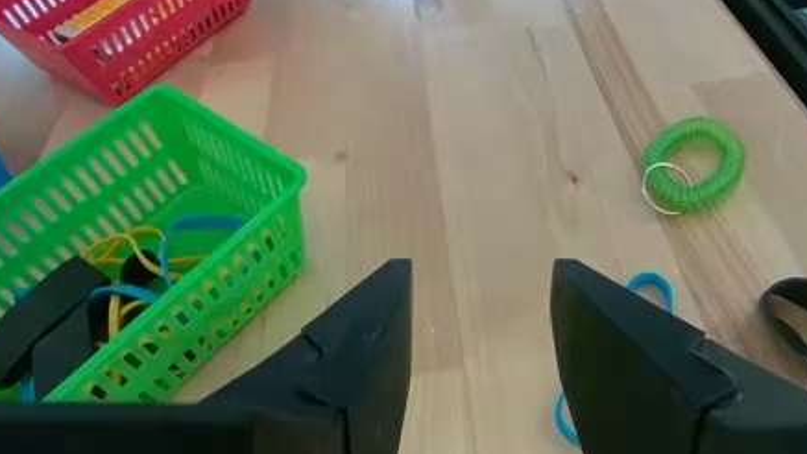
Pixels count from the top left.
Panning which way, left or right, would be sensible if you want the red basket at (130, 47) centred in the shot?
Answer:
left
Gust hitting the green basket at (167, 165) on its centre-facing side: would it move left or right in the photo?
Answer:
left
